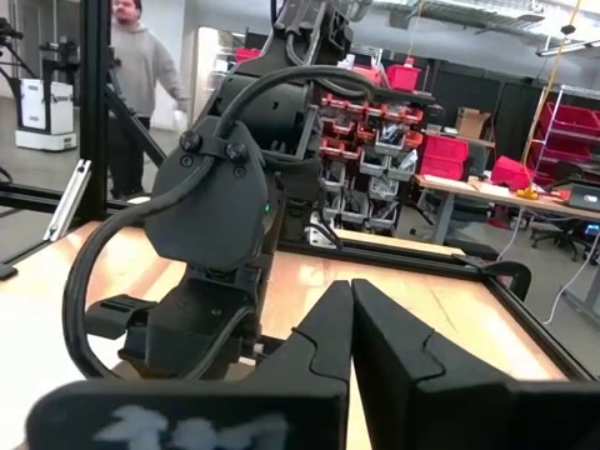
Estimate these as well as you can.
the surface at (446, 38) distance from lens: 448.2 centimeters.
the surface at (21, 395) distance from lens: 32.1 centimeters.
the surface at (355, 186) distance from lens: 233.9 centimeters.
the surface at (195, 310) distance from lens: 24.6 centimeters.
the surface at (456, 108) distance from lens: 419.6 centimeters.
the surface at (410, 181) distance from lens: 230.9 centimeters.
